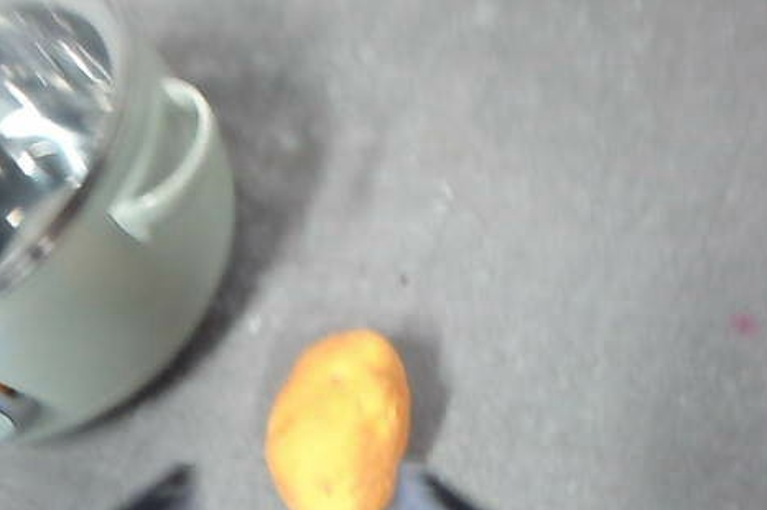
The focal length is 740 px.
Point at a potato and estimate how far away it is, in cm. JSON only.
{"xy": [338, 428], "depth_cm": 32.0}
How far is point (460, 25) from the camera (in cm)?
45.5
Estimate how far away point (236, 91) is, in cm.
49.5
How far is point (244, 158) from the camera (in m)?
0.469
